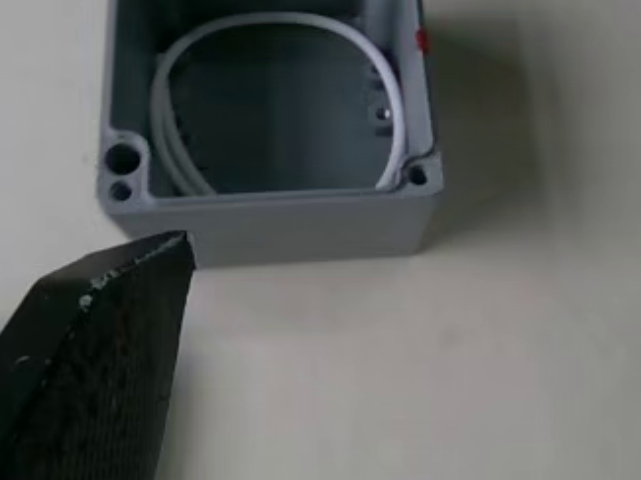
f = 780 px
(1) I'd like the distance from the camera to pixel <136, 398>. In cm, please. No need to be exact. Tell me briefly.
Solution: The depth is 8 centimetres.
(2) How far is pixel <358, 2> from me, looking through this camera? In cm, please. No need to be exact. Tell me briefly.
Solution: About 21 centimetres.
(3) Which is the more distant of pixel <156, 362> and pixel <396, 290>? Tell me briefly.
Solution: Pixel <396, 290>.
